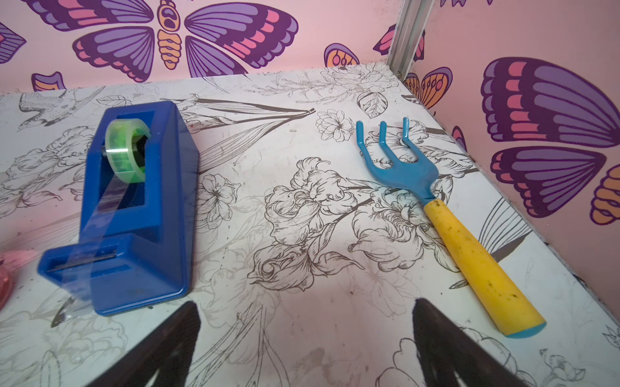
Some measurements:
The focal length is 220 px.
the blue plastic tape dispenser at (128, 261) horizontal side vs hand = left
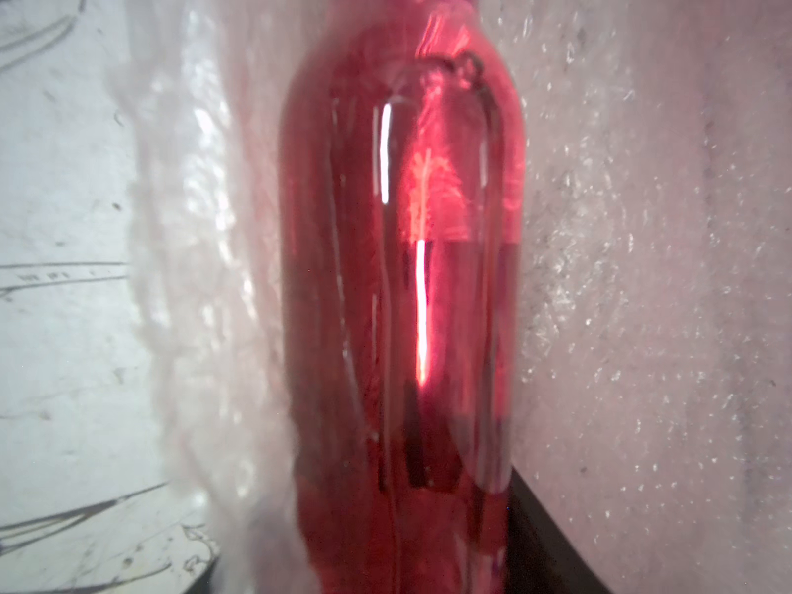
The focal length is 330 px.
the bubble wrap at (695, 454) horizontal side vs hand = right
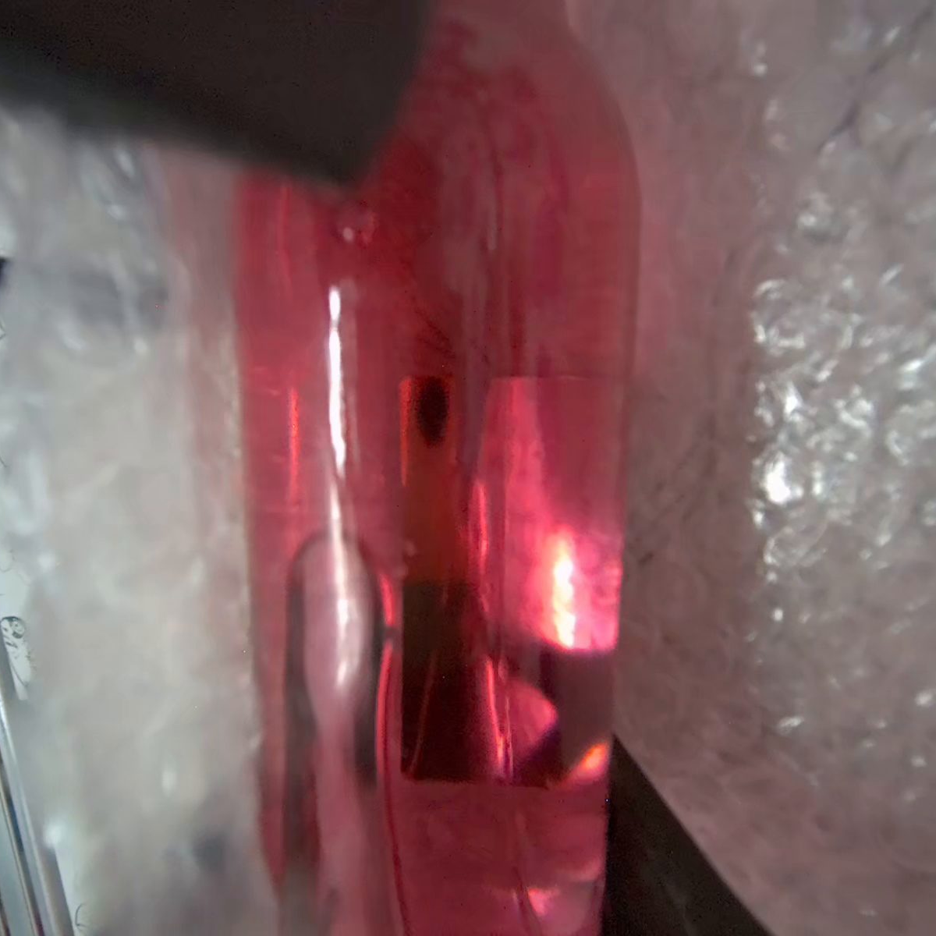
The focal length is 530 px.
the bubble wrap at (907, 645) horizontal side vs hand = right
